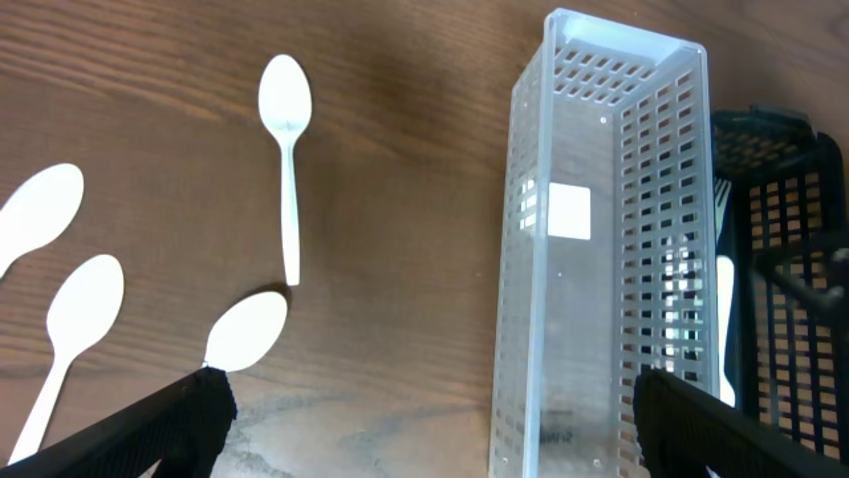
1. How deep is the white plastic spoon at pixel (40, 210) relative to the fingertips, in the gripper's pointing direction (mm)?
around 188 millimetres
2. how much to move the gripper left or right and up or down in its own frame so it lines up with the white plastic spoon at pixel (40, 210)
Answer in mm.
left: 254 millimetres; down: 34 millimetres
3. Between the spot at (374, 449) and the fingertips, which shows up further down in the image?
the spot at (374, 449)
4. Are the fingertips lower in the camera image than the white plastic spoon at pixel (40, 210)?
yes
